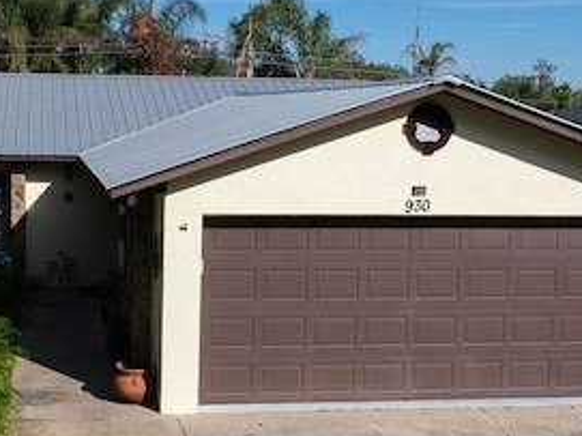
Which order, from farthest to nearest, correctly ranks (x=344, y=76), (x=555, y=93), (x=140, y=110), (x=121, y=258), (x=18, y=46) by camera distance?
1. (x=555, y=93)
2. (x=344, y=76)
3. (x=18, y=46)
4. (x=140, y=110)
5. (x=121, y=258)

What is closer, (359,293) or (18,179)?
(359,293)

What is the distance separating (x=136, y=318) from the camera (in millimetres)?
11352

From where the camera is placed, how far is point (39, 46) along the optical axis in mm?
39478

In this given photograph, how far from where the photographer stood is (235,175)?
33.9ft

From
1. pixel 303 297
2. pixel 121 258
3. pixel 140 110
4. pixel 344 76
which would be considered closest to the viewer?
pixel 303 297

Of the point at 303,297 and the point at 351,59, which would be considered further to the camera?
the point at 351,59

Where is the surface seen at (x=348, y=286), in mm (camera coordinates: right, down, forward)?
(627, 762, 10975)

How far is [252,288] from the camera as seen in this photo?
10666 millimetres

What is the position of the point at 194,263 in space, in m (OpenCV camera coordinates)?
(-1.02, 0.48, 10.28)

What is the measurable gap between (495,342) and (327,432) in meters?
2.49

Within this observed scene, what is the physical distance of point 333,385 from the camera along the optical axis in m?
11.0

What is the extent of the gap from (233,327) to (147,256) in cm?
147

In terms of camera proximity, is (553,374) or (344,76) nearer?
(553,374)

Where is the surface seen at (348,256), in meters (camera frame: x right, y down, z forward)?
(0.63, 0.43, 10.97)

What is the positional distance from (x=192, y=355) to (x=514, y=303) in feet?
12.2

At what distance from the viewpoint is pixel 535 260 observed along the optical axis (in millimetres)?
11471

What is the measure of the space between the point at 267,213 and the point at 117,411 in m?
2.68

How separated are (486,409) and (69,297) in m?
8.52

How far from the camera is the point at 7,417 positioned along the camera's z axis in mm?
9862

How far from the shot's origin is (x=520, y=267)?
11.4 meters

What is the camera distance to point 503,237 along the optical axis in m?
11.4

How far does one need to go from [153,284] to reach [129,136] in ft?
20.6
